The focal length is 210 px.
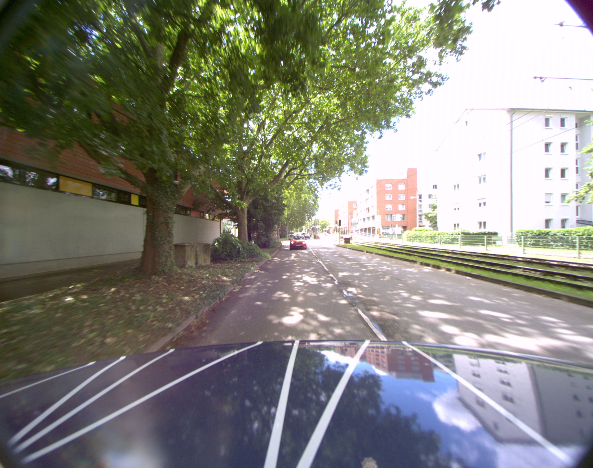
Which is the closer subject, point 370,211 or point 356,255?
point 356,255

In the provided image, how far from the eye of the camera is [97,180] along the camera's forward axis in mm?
2773

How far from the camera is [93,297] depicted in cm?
467

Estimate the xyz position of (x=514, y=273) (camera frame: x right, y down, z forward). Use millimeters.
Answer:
(8868, 1533, 8508)

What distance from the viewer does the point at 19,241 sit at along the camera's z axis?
7052 millimetres

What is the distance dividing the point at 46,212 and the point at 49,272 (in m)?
2.28

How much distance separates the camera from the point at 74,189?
29.1 feet

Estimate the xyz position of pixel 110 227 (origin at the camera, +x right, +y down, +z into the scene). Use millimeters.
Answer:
(-9410, -450, 10489)

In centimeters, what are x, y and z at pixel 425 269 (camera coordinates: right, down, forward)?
(543, 139, 885)

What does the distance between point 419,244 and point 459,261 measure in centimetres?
1322

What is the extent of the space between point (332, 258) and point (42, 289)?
12160mm

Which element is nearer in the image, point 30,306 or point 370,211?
point 30,306

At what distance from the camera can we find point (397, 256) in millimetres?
13199

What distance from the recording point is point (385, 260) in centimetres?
1180

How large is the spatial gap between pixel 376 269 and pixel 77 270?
12.9m

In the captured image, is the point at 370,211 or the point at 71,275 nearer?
the point at 71,275

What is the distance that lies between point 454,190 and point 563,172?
31.4 ft

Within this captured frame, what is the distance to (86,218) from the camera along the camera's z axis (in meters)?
9.30

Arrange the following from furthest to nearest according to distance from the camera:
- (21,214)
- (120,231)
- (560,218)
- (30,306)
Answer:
(560,218), (120,231), (21,214), (30,306)

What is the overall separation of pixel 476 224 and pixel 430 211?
113 ft

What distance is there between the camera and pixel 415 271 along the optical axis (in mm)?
8517

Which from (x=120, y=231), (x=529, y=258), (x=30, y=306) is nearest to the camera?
(x=30, y=306)

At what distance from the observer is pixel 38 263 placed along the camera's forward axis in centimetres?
756
